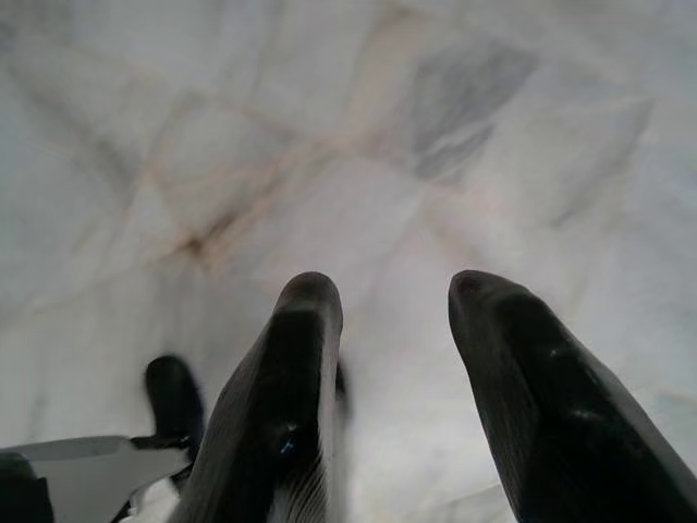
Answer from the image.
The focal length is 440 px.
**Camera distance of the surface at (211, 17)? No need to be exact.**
0.81 metres.

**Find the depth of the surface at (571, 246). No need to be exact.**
Maybe 0.65 metres.

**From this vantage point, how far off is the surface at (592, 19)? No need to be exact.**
I'd say 0.82 metres.

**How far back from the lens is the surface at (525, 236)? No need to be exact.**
Close to 0.65 metres.

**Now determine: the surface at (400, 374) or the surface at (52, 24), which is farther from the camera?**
The surface at (52, 24) sits farther back.

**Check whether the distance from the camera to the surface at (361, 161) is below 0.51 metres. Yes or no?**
No

